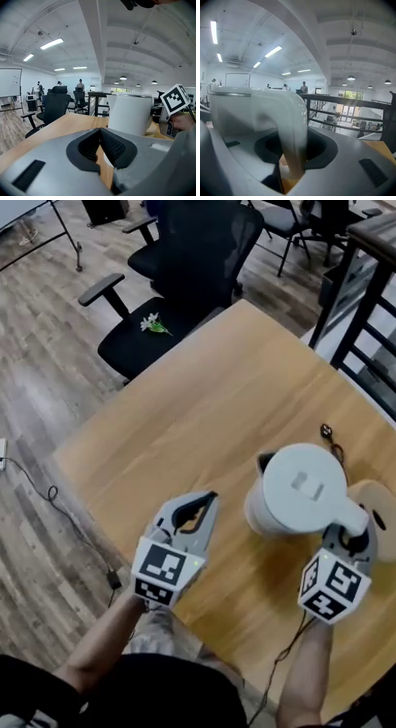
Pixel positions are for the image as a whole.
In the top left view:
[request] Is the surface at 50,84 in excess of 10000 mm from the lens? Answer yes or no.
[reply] No.
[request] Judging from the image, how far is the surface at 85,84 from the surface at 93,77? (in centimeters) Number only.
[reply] 99.5
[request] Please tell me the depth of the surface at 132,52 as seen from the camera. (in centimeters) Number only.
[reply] 272.8
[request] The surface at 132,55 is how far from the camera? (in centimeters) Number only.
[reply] 290.3
